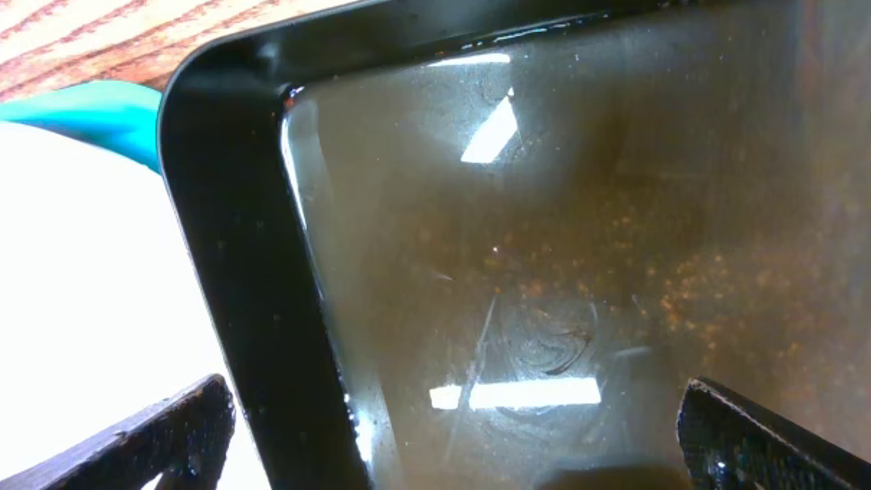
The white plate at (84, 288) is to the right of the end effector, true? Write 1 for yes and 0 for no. 0
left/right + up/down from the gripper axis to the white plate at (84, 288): Left by 14.2cm, down by 2.3cm.
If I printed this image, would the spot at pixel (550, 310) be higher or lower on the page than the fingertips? Higher.
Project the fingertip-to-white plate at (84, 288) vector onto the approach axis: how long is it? Approx. 7.9cm.
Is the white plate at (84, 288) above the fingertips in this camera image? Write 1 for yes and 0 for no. 1.
